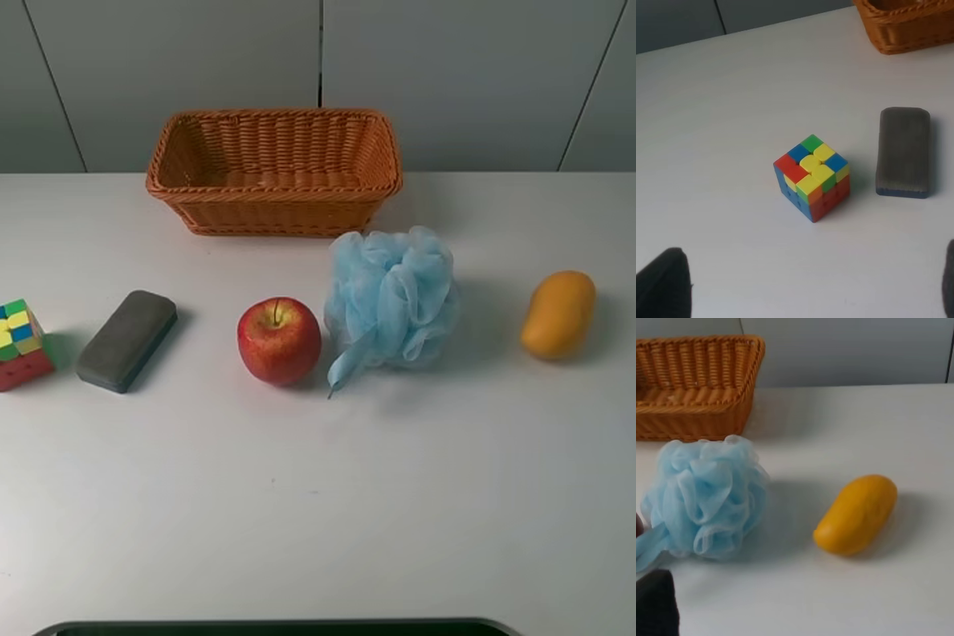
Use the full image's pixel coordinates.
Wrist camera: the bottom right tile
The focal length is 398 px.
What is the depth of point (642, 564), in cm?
41.3
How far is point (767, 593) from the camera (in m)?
0.431
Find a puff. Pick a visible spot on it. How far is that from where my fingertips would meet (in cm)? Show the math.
Where the fingertips would meet: at (831, 582), depth: about 12.0 cm
Puff: at (705, 497), depth: about 41.0 cm
Ahead = object depth - fingertip depth = 41.0 - 12.0 = 29.0 cm
Right of the fingertips: about -11.8 cm
Down from the fingertips: about -1.2 cm
Total distance = sqrt(ahead^2 + right^2 + down^2) = sqrt(29.0^2 + (-11.8)^2 + (-1.2)^2) = 31.3 cm
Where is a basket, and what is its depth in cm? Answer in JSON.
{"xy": [679, 410], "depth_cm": 52.9}
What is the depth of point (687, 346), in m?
0.651
